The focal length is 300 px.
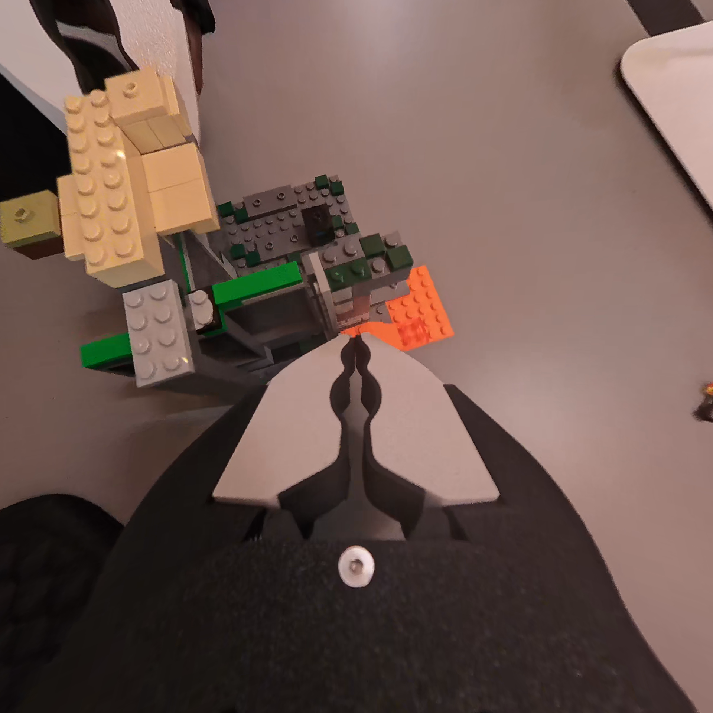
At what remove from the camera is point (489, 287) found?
0.613 feet

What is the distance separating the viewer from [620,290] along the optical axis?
0.185 meters

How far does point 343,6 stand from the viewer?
0.241m

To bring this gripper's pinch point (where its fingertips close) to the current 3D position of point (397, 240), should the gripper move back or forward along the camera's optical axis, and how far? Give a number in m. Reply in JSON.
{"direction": "back", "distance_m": 0.032}

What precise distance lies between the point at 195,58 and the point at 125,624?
0.212 meters

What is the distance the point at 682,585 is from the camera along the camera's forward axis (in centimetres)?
15.0

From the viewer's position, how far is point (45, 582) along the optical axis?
5.39 inches

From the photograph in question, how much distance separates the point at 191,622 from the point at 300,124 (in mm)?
269

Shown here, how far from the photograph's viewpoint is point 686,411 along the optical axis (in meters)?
0.169

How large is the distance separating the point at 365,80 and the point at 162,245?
222 millimetres

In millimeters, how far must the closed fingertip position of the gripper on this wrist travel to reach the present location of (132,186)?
97

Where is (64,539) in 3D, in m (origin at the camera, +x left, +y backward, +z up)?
(0.139, -0.143, -0.087)

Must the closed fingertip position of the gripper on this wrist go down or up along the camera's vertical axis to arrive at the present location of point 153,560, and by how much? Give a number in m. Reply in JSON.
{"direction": "down", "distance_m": 0.045}

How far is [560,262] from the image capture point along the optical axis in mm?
190

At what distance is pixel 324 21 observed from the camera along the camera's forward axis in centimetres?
23.8

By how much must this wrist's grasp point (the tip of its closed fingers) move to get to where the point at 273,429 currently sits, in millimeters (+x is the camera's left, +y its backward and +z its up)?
(22, 64, -28)

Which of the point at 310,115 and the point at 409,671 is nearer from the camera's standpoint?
the point at 409,671

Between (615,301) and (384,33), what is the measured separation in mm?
264

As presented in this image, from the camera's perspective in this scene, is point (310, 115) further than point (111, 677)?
Yes

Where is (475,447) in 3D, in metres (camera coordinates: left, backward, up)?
(-0.030, -0.075, -0.023)

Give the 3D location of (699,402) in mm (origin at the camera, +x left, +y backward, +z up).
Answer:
(-194, -170, -26)

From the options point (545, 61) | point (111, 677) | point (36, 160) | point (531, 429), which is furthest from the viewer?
point (545, 61)

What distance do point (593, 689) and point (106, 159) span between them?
0.157m

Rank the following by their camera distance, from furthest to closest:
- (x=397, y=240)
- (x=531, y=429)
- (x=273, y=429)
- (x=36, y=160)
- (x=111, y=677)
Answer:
(x=36, y=160) > (x=531, y=429) > (x=397, y=240) > (x=273, y=429) > (x=111, y=677)

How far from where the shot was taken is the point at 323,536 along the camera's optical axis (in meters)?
0.157

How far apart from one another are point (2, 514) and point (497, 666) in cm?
22.4

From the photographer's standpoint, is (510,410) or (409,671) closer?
(409,671)
